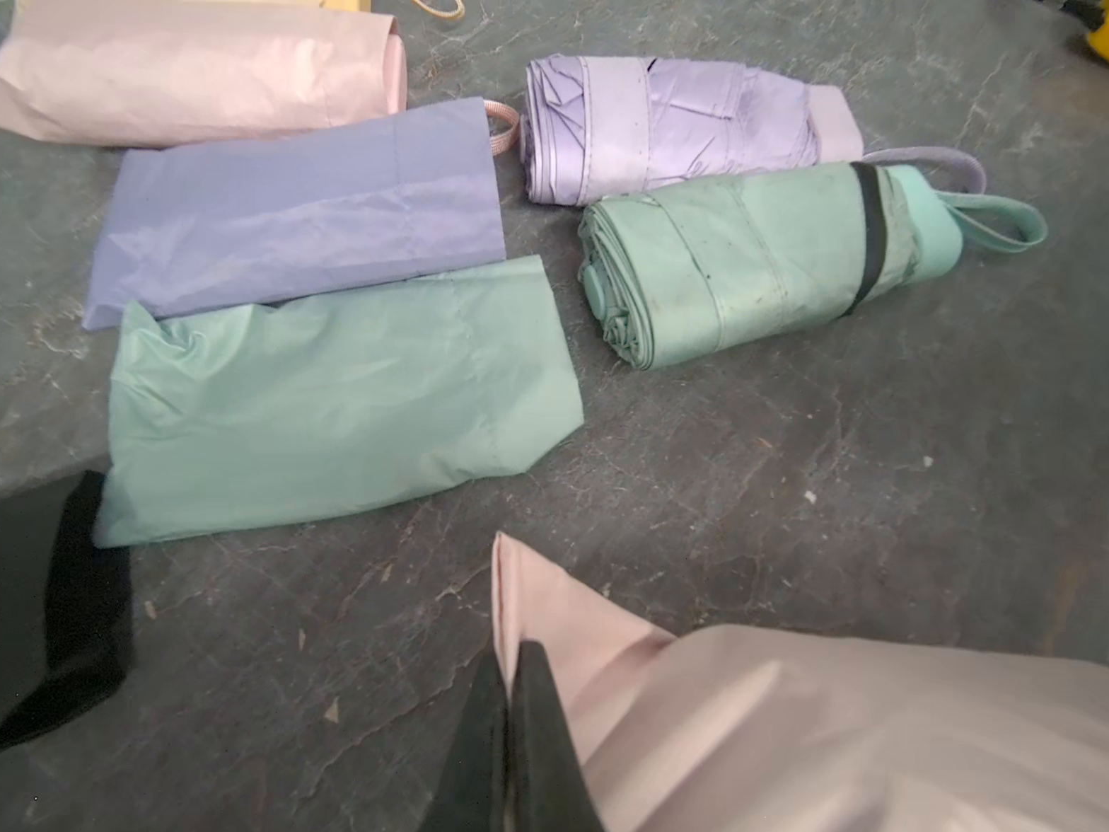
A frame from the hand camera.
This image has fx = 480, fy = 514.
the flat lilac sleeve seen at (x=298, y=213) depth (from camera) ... 18.8 centimeters
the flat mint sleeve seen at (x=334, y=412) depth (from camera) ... 18.3 centimeters
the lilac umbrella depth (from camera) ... 20.9 centimeters
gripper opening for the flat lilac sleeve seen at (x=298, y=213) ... 6.7 centimeters
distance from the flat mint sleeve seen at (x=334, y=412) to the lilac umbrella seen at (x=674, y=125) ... 18.5 centimeters
